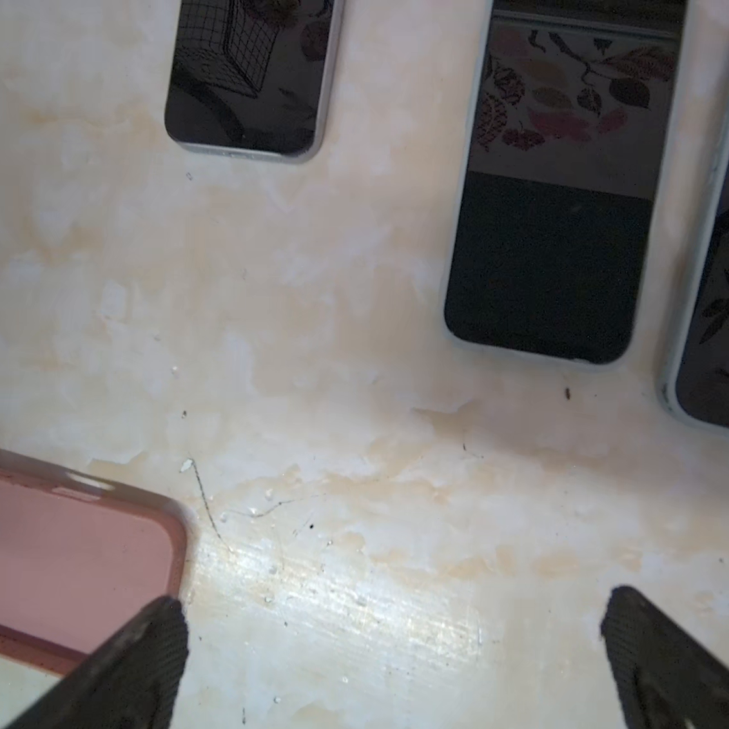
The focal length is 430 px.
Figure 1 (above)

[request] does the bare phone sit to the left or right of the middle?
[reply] left
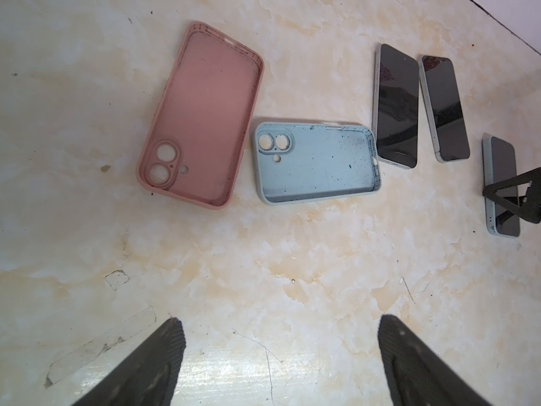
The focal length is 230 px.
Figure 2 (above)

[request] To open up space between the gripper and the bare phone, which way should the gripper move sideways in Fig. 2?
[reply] left
